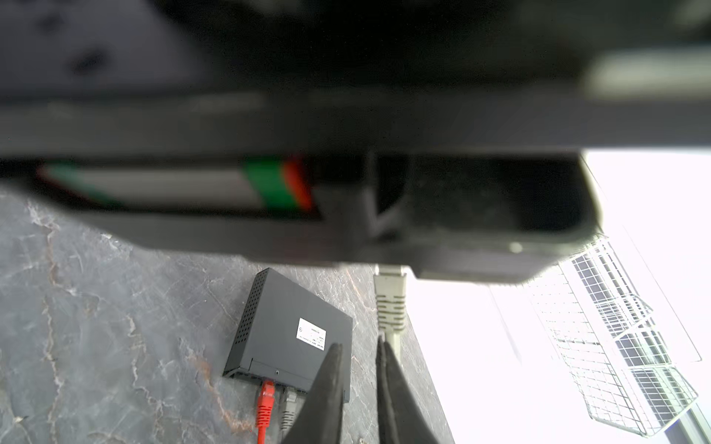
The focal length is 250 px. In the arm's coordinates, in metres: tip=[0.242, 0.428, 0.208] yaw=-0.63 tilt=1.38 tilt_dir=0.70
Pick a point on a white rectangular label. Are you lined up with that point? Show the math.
White rectangular label: at (309, 333)
Where the gripper would land if lowered vertically: (139, 420)
Gap right in the picture ≈ 0.127 m
Gap up in the picture ≈ 0.089 m
Picture right, in the arm's axes = (cos(yaw), sin(yaw)) = (cos(-0.63), sin(-0.63)) = (0.808, -0.589)
Picture up, in the arm's axes = (-sin(yaw), cos(yaw)) = (0.589, 0.808)
Move = gap right × picture right + gap up × picture up = 0.127 × (0.808, -0.589) + 0.089 × (0.589, 0.808) = (0.155, -0.003) m
New position = tip + move = (0.242, 0.428) + (0.155, -0.003) = (0.397, 0.425) m
Distance to move = √(0.155² + (-0.003)²) = 0.155 m
Lined up (within 0.02 m)? 0.155 ≥ 0.02, so no
